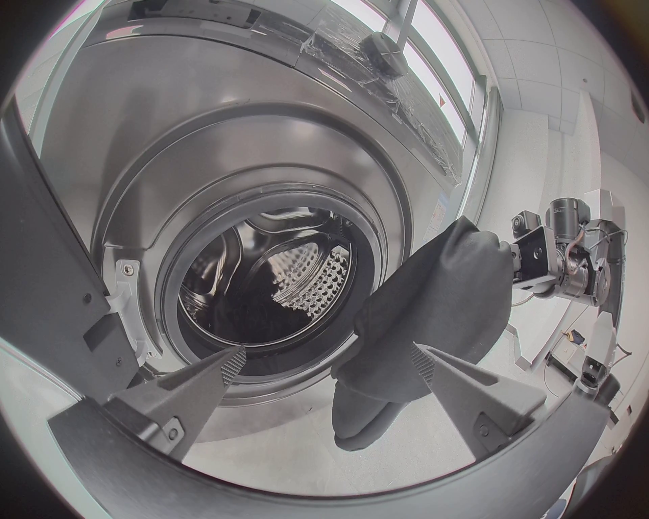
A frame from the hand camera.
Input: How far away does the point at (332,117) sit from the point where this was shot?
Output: Approximately 13.7 centimetres.
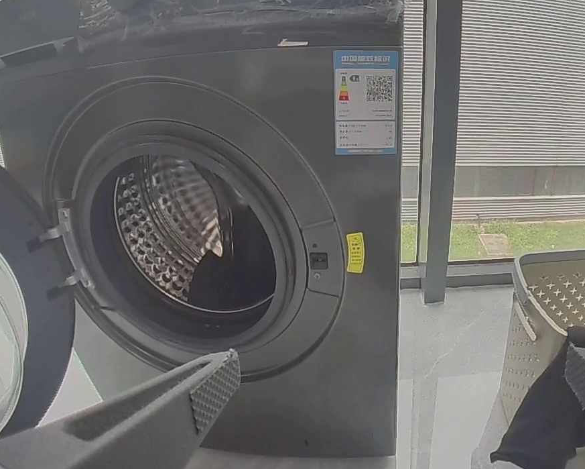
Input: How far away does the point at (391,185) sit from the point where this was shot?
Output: Approximately 37.3 centimetres.
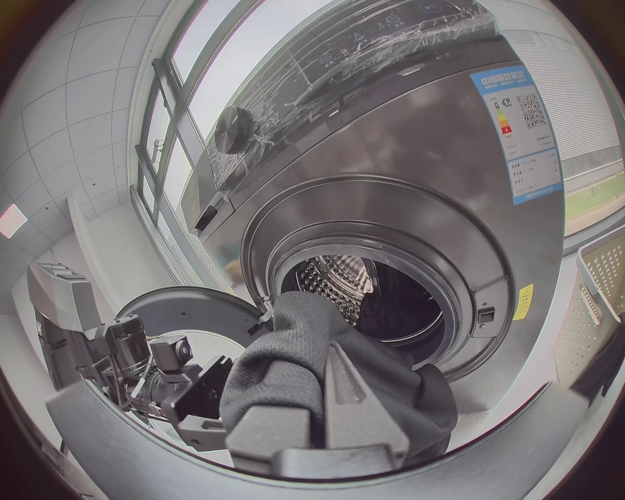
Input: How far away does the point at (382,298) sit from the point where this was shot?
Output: Approximately 50.5 centimetres.
